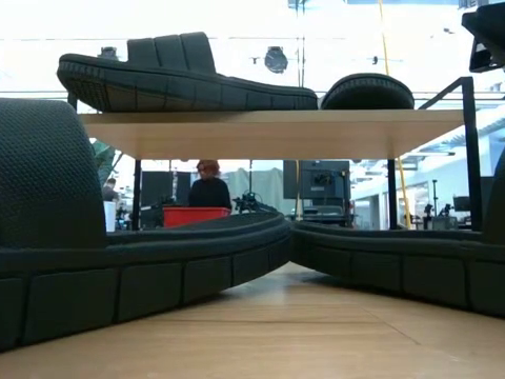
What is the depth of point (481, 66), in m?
0.40
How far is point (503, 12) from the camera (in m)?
0.31
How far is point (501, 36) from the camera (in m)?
0.34
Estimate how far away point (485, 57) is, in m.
0.41
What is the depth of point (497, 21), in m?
0.31
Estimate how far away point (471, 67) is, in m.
0.41
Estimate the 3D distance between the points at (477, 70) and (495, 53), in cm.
5.5
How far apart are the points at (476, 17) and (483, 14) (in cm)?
0.6
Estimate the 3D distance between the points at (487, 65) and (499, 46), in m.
0.06
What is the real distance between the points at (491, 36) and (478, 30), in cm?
1.8
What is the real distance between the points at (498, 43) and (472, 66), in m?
0.08
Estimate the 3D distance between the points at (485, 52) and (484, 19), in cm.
12.7
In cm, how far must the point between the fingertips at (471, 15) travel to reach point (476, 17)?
0.9
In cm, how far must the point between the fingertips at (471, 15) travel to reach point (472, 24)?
1.2
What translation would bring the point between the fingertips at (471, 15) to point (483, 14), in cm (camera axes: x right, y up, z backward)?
0.3, -0.4, 1.1
